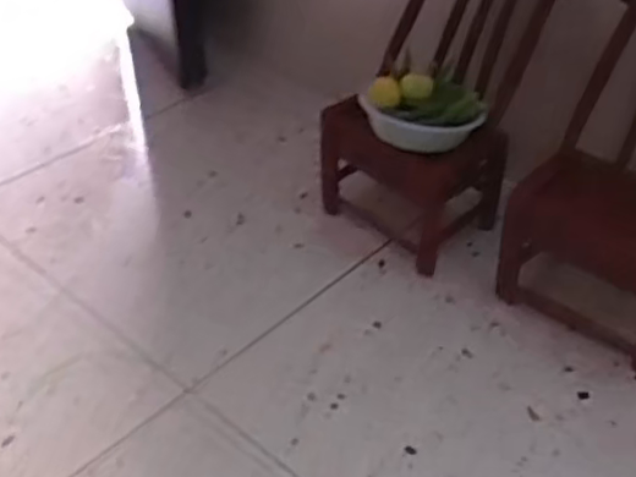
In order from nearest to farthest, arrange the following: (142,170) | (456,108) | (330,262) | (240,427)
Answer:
(240,427), (456,108), (330,262), (142,170)

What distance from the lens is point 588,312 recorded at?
1.681m

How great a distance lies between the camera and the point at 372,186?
1.911 metres

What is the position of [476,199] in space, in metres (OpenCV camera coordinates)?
(0.389, -0.095, 1.909)

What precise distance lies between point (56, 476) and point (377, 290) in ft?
2.481

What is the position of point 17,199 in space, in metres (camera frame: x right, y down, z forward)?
(-0.782, -0.102, 2.126)

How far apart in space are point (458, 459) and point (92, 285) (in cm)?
91.4

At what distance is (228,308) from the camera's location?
73.20 inches

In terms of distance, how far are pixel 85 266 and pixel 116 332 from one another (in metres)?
0.216

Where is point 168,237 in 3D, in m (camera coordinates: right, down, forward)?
(-0.376, -0.002, 2.023)

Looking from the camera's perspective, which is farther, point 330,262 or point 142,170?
point 142,170

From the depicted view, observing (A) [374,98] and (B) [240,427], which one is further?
(A) [374,98]

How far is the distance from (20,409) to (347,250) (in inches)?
32.14

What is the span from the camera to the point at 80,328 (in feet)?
5.718

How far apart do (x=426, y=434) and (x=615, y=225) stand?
60.4 cm

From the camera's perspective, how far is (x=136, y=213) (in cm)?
206.7

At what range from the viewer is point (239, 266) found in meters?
1.960

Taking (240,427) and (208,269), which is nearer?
(240,427)

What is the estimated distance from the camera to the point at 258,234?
204.7cm

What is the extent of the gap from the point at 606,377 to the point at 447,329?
350 millimetres

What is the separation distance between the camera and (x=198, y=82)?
2.778 m

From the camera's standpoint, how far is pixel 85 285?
72.43 inches

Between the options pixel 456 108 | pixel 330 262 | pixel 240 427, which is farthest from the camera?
pixel 330 262
